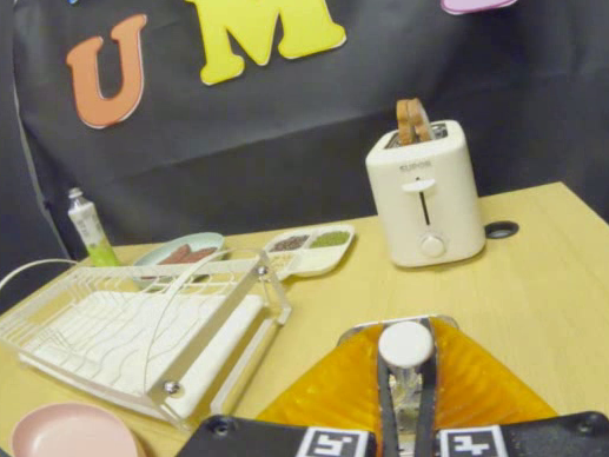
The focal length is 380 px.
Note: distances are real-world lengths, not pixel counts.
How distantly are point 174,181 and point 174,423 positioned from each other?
728 millimetres

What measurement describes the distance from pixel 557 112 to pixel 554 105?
0.018 m

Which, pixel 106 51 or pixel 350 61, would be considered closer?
pixel 350 61

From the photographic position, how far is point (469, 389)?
3.70 inches

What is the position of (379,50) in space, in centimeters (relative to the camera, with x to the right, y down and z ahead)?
(12.6, -38.1, 62.7)

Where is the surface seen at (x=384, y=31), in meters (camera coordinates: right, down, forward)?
(0.131, -0.420, 0.608)

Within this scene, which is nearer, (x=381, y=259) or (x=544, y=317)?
(x=544, y=317)

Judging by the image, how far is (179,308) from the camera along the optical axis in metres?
0.485

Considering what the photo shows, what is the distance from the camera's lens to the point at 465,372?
0.102m

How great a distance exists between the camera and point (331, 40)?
2.117ft

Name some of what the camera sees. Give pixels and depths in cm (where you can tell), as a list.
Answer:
- orange ribbed basket (478, 389): 9.3 cm
- pink plate (79, 454)
- white wire dish rack (143, 326)
- spoon (405, 345)
- white toaster (424, 197): 38.4 cm
- small tube (88, 226): 67.8 cm

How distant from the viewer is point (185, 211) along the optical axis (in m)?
0.903

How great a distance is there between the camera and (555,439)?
0.186 ft

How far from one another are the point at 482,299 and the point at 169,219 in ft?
2.616

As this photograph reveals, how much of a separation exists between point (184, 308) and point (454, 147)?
403mm

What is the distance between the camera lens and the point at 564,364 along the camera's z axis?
0.692ft

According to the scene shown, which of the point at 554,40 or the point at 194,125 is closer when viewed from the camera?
the point at 554,40

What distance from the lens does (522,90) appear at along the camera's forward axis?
57.4cm
